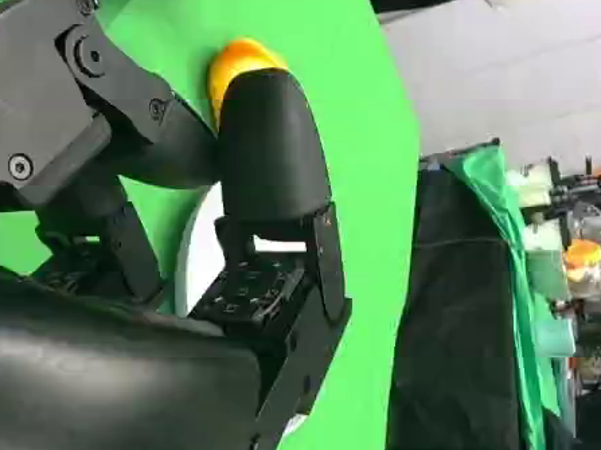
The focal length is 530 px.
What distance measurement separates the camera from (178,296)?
12.81 inches

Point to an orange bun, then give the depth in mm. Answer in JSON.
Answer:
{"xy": [230, 61], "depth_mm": 398}

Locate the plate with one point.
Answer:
(194, 258)

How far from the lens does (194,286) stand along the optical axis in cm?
32.3

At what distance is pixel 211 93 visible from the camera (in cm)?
39.9

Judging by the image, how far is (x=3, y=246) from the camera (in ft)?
0.792
